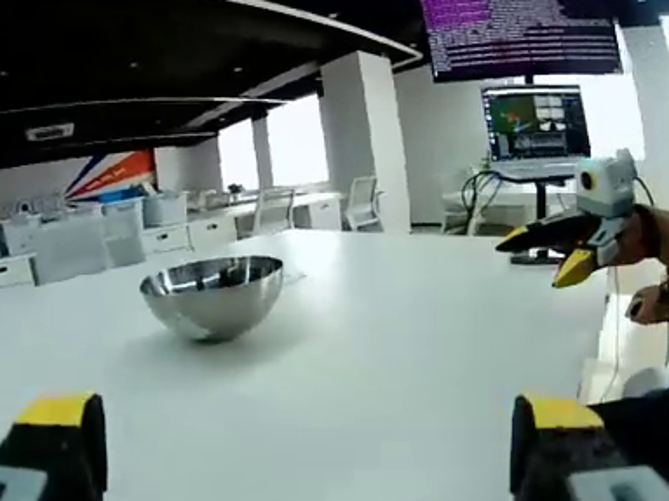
I'd like the distance from the camera to pixel [27, 437]. Use cm.
Answer:
5.9 cm
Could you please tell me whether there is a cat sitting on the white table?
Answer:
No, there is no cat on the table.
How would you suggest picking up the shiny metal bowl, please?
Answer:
Grip it gently by the rim.
How far apart, point to point, are the stainless steel bowl located at [211, 294] and the wide white table located at [316, 446]? Use cm.
Answer:
21.9 cm
How much farther away does the stainless steel bowl located at [211, 294] sit than the wide white table located at [316, 446]? Use cm.
Answer:
14.8 cm
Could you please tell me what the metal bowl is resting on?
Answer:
On the white table.
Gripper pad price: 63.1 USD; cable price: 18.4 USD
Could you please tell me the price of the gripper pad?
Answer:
The gripper pad costs 63.1 USD.
From where the camera sits, does pixel [579, 183] lie nearer than pixel [44, 273]? Return a boolean.
Answer:
True
